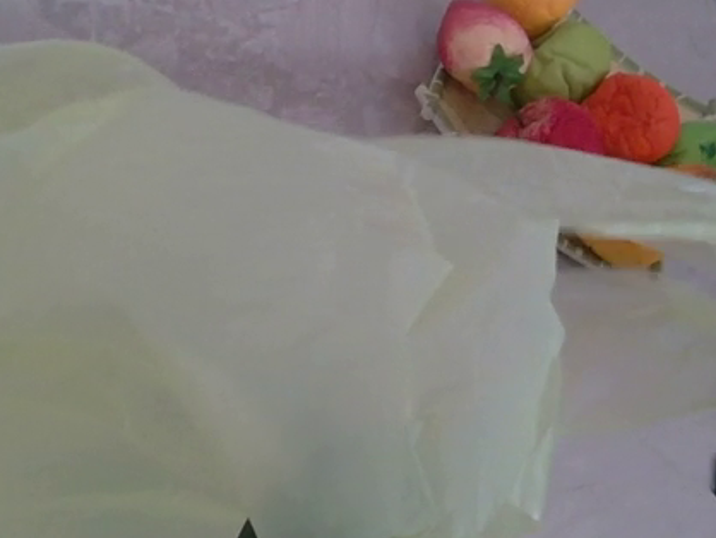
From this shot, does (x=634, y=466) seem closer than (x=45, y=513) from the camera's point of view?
No

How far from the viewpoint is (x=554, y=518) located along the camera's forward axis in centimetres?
39.4

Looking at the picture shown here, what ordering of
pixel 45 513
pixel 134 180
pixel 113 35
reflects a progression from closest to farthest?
pixel 134 180, pixel 45 513, pixel 113 35

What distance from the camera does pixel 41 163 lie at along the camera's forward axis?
0.757 ft

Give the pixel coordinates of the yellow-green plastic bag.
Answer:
[137,312]

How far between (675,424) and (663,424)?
0.43 inches

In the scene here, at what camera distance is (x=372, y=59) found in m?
0.451

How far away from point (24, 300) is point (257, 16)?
25.6 cm

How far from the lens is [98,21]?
0.364 m

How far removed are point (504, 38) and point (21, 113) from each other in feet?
0.968

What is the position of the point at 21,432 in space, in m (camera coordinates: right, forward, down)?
(-0.138, 0.262, 0.067)

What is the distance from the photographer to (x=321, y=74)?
1.395 feet

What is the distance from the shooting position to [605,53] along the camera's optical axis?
18.14 inches

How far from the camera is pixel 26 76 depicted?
0.235 metres

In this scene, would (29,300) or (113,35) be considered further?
(113,35)

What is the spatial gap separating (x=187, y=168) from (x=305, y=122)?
19.0 cm

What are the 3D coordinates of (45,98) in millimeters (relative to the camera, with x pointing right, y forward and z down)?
(-115, 235, -63)

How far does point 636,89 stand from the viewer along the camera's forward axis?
0.438 m
